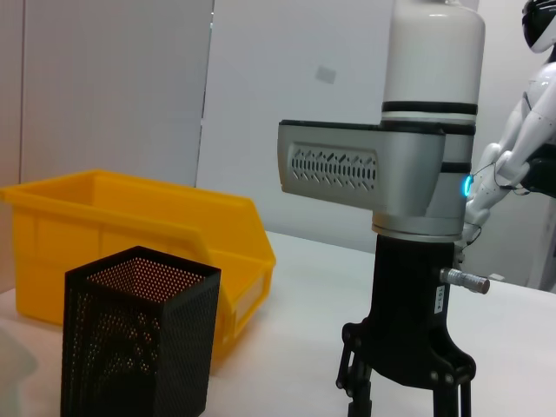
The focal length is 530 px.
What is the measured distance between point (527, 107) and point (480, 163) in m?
0.26

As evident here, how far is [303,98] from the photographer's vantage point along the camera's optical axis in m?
0.85

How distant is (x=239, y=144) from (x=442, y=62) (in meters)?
0.64

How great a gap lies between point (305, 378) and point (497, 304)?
0.35 m

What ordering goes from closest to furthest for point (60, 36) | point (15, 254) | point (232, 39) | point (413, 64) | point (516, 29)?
point (413, 64)
point (15, 254)
point (60, 36)
point (232, 39)
point (516, 29)

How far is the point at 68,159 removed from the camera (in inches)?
23.39

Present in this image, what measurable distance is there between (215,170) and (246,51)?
20.6 centimetres

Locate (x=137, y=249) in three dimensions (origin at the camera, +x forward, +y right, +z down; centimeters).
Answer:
(38.9, -9.9, 2.9)

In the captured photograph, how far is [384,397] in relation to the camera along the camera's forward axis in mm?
441

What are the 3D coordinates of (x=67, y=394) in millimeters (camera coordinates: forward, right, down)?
(343, -131, 119)

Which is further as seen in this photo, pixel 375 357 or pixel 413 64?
pixel 375 357

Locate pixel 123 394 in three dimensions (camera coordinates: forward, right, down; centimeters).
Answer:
(32.6, -9.0, 11.3)

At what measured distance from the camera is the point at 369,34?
0.81m

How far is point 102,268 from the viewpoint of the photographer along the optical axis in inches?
14.03

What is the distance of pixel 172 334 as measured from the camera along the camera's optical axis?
321 mm

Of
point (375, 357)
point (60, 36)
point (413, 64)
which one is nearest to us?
point (413, 64)

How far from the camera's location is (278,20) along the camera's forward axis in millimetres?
837

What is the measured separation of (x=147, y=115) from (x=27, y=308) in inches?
13.15

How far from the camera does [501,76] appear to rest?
92.68 inches

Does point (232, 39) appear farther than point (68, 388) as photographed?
Yes

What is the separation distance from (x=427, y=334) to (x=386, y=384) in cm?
18.8

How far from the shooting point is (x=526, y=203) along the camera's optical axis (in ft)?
8.21

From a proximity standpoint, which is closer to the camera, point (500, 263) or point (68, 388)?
point (68, 388)
